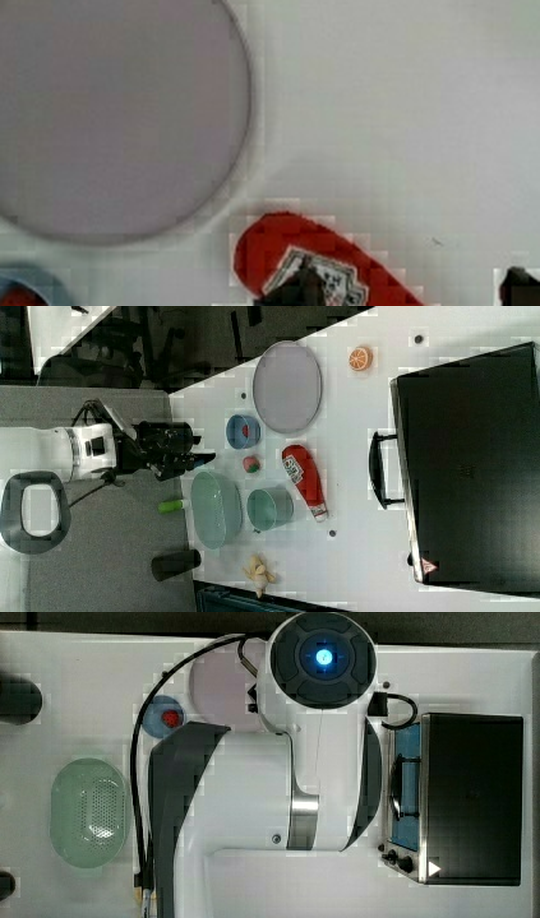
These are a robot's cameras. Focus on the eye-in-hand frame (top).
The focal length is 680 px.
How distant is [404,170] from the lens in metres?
0.54

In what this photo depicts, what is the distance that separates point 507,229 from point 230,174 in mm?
224

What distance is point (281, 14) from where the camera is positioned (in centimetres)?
54.9

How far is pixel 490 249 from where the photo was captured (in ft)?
1.74

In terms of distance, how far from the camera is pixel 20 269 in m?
0.53

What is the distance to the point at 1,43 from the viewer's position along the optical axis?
0.52m

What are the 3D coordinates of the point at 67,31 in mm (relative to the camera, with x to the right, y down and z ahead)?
(-156, -93, 530)

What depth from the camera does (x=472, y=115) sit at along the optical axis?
540 mm

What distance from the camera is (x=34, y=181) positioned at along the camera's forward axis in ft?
1.73

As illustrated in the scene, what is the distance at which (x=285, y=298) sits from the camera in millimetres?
139

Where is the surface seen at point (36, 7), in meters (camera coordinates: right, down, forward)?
(-0.177, -0.110, 0.523)

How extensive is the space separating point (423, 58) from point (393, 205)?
12.1cm

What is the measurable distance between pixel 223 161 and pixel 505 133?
0.23m

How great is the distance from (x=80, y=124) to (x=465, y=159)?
12.01 inches

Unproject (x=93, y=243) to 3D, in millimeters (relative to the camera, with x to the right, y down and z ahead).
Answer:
(-137, 71, 528)

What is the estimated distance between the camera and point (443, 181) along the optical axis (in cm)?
53.5

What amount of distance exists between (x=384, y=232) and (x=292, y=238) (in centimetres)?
7.6

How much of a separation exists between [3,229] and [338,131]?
0.28m
